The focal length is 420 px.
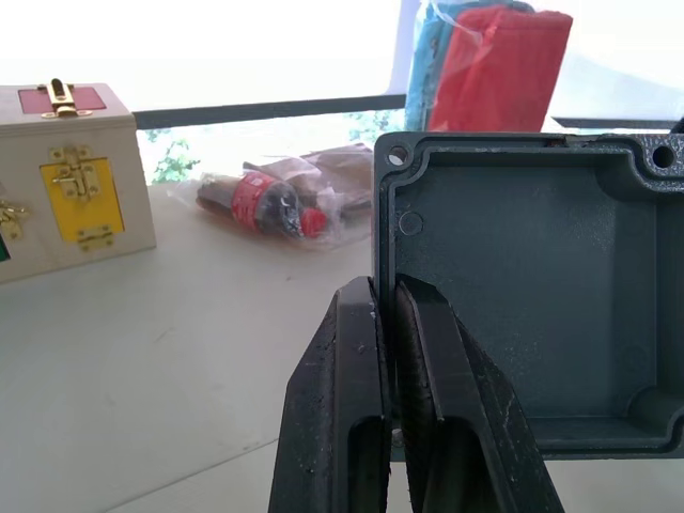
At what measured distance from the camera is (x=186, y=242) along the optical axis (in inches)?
17.15

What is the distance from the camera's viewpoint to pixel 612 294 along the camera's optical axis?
10.9cm

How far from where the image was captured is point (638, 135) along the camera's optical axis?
95 mm

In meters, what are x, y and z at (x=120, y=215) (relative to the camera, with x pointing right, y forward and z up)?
(-0.201, 0.378, 0.036)

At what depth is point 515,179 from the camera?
4.20 inches

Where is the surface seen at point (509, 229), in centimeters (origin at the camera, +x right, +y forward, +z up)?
(4.2, 10.7, 0.7)

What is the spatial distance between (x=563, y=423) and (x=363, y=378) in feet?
0.230

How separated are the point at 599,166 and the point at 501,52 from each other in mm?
438

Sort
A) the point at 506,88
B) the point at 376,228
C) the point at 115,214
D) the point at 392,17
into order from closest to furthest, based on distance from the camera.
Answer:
the point at 376,228 → the point at 115,214 → the point at 506,88 → the point at 392,17

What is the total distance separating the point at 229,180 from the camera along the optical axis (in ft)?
1.475

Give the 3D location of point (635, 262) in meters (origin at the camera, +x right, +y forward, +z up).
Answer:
(0.076, 0.109, -0.002)

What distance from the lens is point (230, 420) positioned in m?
0.272

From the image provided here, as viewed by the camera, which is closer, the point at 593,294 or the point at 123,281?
the point at 593,294

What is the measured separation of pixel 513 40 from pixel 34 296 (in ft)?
1.781

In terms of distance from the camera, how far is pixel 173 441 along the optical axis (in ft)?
0.843

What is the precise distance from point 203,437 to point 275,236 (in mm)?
233

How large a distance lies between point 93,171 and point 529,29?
46.6 centimetres

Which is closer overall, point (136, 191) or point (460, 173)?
point (460, 173)

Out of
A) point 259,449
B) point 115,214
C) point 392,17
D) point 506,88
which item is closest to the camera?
point 259,449

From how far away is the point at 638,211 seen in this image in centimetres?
10.8

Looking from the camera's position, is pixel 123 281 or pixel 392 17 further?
pixel 392 17

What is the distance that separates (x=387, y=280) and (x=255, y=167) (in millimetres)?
417

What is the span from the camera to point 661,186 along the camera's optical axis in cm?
9.8
